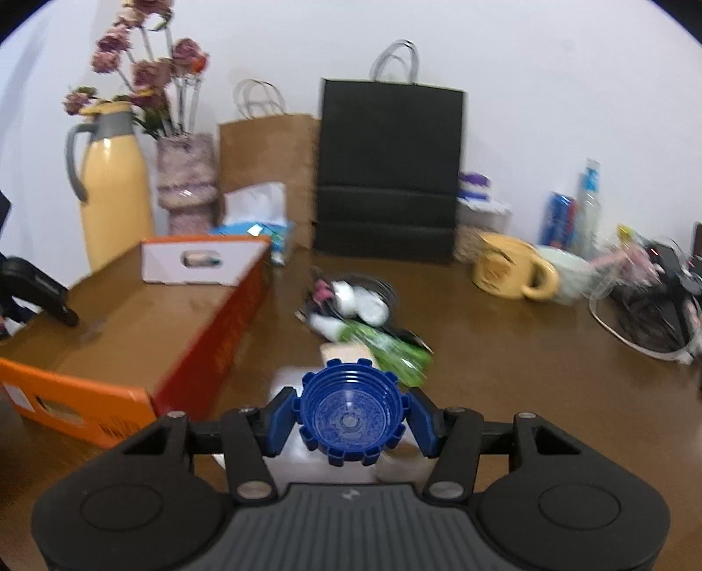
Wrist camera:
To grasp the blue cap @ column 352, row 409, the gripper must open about 1.7 inches.
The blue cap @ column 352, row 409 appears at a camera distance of 5.2 inches.
